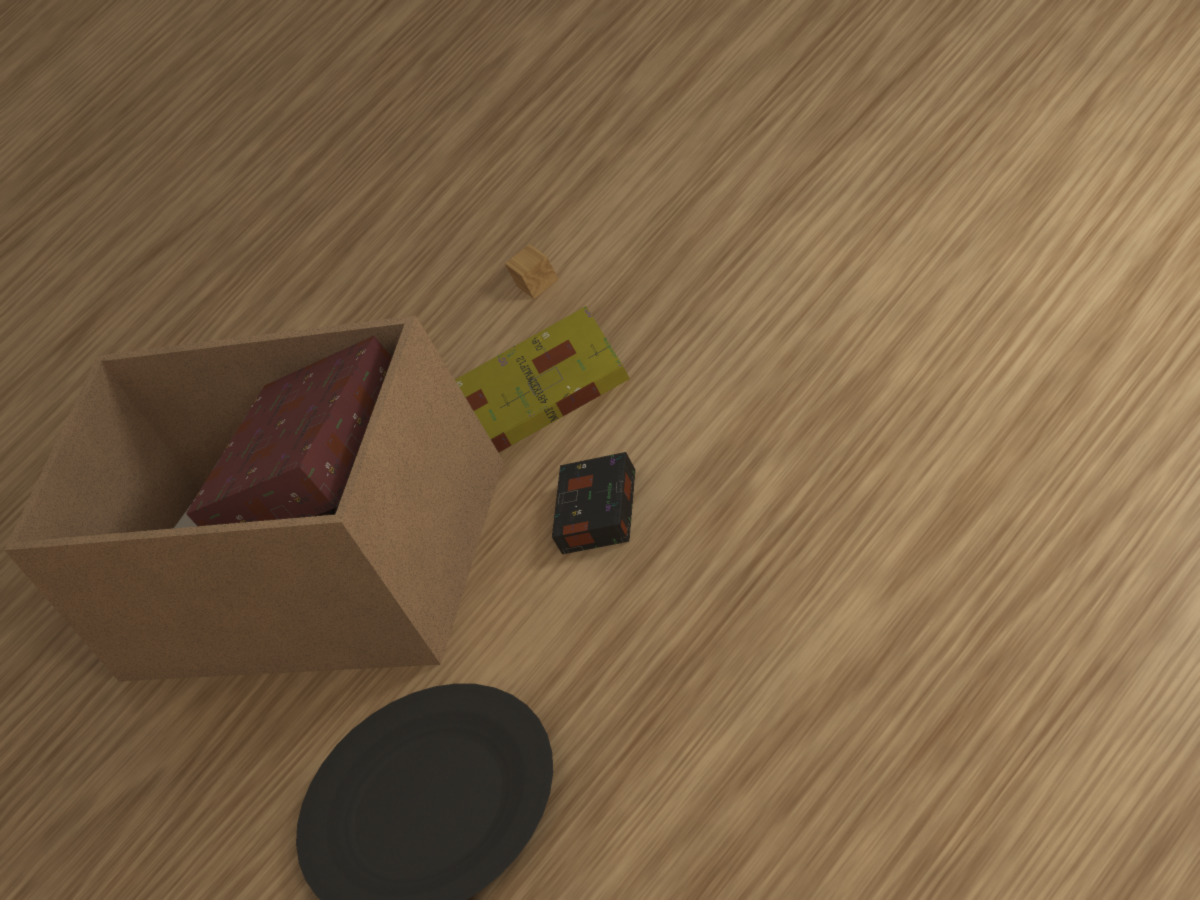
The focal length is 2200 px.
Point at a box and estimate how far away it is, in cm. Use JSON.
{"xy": [594, 503], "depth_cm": 215.7}
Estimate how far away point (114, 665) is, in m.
2.260
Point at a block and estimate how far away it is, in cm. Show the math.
Position in the image: (531, 271)
Edges: (517, 253), (545, 288)
Size in the image = √((545 − 517)² + (288 − 253)²) = 45 px
True size ≈ 5.0 cm
Depth = focal length × true size / size in the image = 2200 × 5.0 / 45 = 244.4 cm
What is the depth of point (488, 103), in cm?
274.3
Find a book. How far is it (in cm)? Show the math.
Position in the image: (542, 379)
Edges: (477, 415), (608, 342)
Size in the image = √((608 − 477)² + (415 − 342)²) = 150 px
True size ≈ 15.9 cm
Depth = focal length × true size / size in the image = 2200 × 15.9 / 150 = 233.2 cm
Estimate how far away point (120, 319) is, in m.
2.724
